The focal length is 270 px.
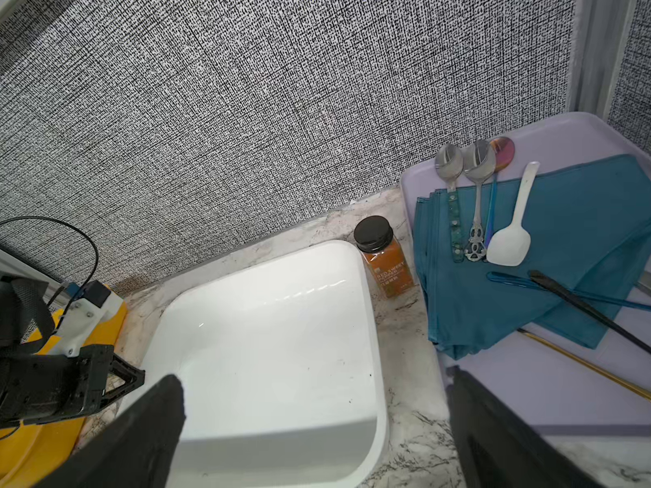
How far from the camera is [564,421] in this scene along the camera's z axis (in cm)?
23.9

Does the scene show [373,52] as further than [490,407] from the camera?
Yes

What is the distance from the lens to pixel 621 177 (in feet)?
1.080

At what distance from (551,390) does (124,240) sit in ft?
2.650

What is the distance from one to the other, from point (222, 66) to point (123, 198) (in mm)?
363

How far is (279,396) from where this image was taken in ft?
1.079

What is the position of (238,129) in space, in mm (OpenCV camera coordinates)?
(-158, -193, 482)

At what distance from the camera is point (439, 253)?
1.241 feet

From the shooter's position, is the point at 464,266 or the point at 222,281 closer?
the point at 464,266

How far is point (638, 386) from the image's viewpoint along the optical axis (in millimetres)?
232

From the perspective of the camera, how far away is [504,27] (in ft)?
1.296

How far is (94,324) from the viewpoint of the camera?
12.80 inches

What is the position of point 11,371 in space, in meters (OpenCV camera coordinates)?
(-0.277, 0.104, 0.230)

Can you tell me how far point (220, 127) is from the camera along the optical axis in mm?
479

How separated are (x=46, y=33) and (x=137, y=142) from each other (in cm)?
17.3

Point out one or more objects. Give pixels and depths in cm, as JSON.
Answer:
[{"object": "box", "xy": [271, 338], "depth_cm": 37.6}, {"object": "lavender tray", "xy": [568, 135], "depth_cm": 40.8}, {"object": "spice jar", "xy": [384, 258], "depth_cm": 32.1}, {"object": "teal cloth", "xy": [568, 237], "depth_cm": 31.6}]

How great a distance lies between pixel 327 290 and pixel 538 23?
0.462 m

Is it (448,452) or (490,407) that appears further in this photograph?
(448,452)
